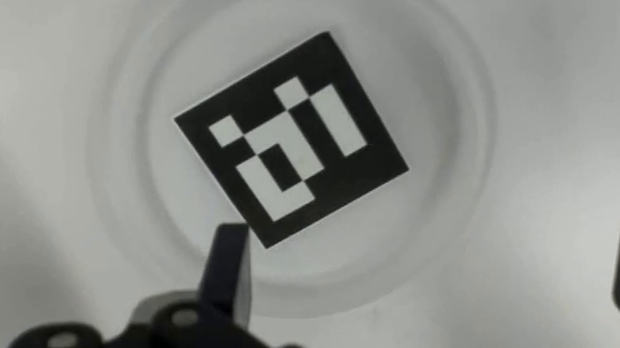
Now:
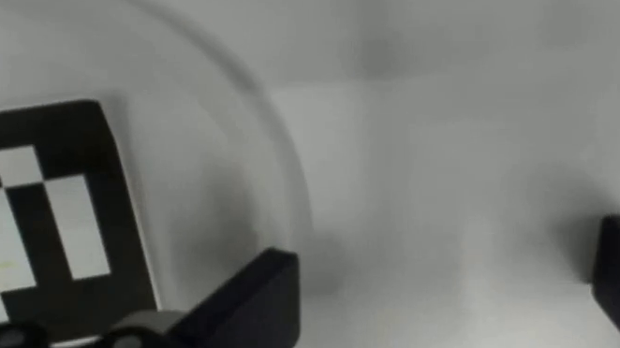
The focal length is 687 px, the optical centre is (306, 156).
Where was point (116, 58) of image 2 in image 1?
[332, 2]
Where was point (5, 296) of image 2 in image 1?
[307, 181]
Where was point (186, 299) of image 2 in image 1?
[420, 147]
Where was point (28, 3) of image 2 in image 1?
out of view
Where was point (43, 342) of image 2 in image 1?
on the gripper
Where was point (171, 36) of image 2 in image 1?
out of view
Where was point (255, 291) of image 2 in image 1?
on the gripper
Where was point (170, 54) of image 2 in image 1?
out of view
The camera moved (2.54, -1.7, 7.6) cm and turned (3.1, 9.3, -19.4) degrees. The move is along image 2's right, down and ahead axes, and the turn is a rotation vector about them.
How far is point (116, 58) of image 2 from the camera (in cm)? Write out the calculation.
Match in image 1: (332, 2)
Lens distortion: small
Without the rotation = (332, 2) rotated by (-3.1, -9.3, 19.4) degrees = (266, 38)
Parallax in x = 266 − 116 = 150 px
Pixels from centre = 266 − 306 = -40 px
Depth = (focal length × move right − pixels from centre × move ahead) / parallax = (687 × 2.54 − (-40) × 7.6) / 150 = (1744.98 − (-304)) / 150 = 2048.98 / 150 = 13.7 cm
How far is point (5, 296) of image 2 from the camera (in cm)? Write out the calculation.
Match in image 1: (307, 181)
Lens distortion: small
Without the rotation = (307, 181) rotated by (-3.1, -9.3, 19.4) degrees = (182, 198)
Parallax in x = 182 − 5 = 177 px
Pixels from centre = 182 − 306 = -124 px
Depth = (focal length × move right − pixels from centre × move ahead) / parallax = (687 × 2.54 − (-124) × 7.6) / 177 = (1744.98 − (-942.4)) / 177 = 2687.38 / 177 = 15.2 cm
